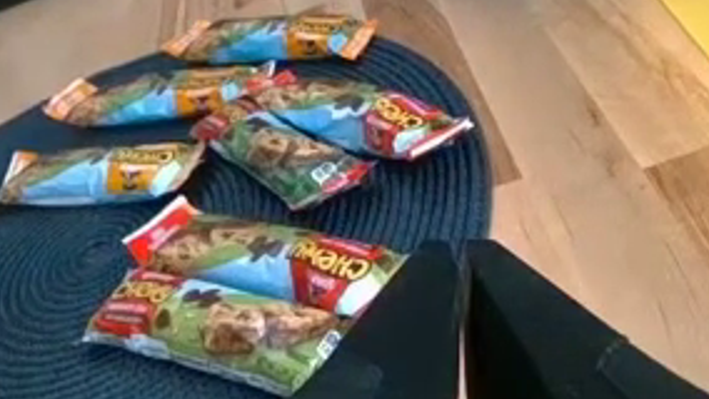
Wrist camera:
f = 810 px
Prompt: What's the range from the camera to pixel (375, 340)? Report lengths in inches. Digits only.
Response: 2.9

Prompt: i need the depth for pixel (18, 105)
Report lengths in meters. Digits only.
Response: 0.562

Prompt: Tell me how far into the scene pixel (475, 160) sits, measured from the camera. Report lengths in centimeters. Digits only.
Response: 34.9

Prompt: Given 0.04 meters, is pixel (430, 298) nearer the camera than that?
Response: nope

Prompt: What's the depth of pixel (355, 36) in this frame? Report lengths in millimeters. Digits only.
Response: 452

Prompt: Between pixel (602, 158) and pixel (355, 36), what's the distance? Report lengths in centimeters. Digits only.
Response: 17.7

